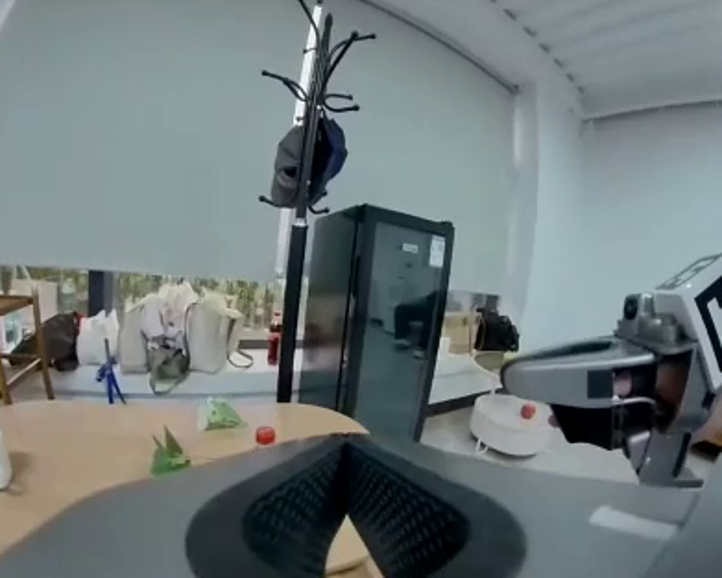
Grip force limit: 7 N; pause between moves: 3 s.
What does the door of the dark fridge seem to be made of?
Mostly glass
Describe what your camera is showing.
My gripper is in front of a wooden table in a bright room, with a dark fridge, a coat stand and bags by the window behind it.
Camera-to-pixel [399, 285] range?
88.8 centimetres
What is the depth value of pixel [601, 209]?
226.4 centimetres
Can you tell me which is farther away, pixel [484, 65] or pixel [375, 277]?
pixel [484, 65]
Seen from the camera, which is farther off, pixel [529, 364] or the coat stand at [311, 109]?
the coat stand at [311, 109]
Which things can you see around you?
I can see a coat stand with caps, a dark fridge with a glass door, several bags, a table, a round white table and another robotic gripper.
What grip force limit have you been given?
7 N
